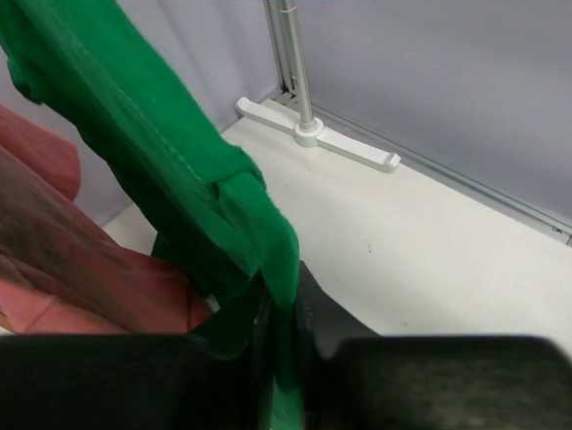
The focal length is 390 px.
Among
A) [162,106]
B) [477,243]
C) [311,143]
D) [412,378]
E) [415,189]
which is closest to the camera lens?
[412,378]

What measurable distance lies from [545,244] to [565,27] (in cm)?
28.3

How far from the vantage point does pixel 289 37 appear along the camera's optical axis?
57.9cm

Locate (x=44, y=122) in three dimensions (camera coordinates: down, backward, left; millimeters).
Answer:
(-137, -572, 359)

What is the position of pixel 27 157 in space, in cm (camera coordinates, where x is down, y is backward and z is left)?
(-7.5, -49.9, 33.6)

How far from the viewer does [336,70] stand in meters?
0.77

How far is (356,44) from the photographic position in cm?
68.5

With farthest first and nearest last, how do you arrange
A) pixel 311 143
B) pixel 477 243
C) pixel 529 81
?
pixel 311 143
pixel 477 243
pixel 529 81

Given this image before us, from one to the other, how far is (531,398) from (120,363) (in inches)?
1.37

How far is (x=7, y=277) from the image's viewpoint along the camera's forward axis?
0.536ft

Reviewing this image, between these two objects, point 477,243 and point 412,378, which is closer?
point 412,378

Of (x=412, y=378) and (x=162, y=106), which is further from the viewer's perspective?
(x=162, y=106)

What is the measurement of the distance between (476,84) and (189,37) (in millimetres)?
478

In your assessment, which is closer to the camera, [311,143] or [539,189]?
[539,189]

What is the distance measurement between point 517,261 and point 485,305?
0.09 metres

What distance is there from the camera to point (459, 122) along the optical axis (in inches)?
24.63

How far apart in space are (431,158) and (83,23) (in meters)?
0.70

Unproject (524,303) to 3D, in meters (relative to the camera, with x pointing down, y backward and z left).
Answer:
(0.117, -0.498, -0.316)

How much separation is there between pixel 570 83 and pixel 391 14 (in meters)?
0.27

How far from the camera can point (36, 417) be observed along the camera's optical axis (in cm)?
3.0

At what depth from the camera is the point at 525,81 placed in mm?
512

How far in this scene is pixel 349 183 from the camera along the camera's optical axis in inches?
26.35

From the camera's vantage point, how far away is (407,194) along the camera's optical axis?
0.64 meters
